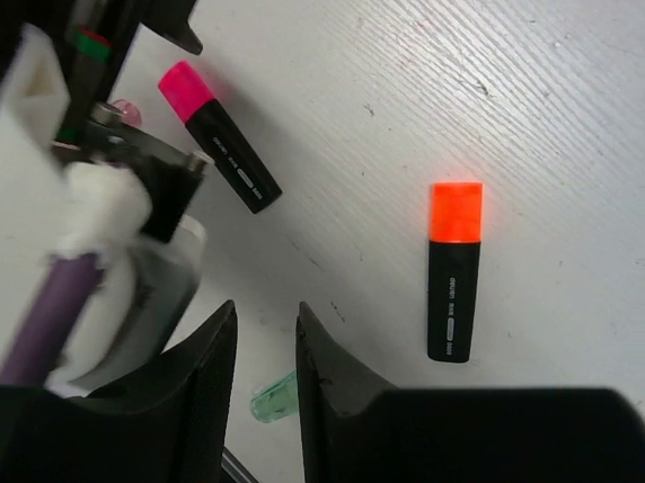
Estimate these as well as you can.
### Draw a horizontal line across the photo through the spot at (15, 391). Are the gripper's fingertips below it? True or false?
False.

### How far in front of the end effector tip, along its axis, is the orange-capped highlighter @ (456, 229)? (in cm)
The orange-capped highlighter @ (456, 229): 8.5 centimetres.

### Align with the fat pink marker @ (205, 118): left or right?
My answer: left.

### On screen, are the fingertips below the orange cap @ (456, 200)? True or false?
True.

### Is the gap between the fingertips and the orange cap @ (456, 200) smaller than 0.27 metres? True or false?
True.

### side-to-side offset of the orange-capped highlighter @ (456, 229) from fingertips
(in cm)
My estimate is 10.0 centimetres to the right.

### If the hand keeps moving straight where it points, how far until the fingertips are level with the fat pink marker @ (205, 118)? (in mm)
159 millimetres or so.

